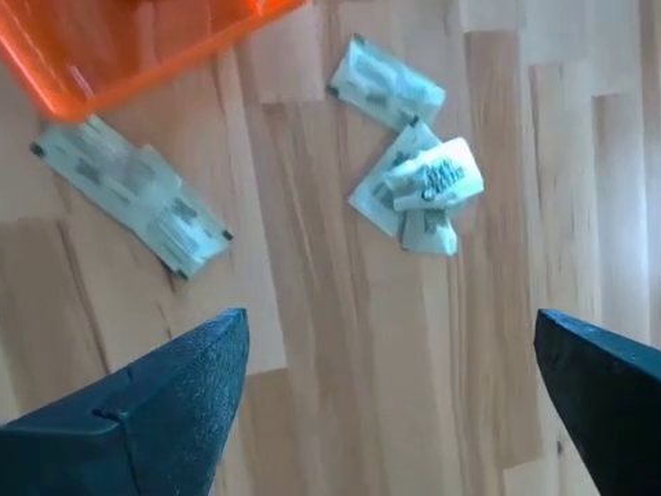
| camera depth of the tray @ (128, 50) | 8.5 inches. |
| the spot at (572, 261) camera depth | 11.6 inches. |
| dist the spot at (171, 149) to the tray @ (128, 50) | 1.9 inches. |
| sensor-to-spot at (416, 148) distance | 10.1 inches. |
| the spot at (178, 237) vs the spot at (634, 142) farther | The spot at (634, 142). |
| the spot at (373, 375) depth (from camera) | 10.6 inches. |
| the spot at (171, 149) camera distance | 9.0 inches. |
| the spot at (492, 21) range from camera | 10.3 inches. |
